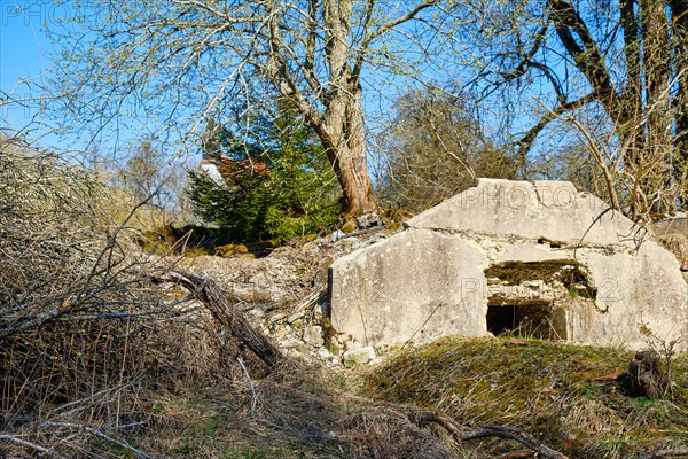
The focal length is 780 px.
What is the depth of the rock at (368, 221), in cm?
969.1
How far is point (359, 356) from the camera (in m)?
7.105
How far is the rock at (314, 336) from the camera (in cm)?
743.0
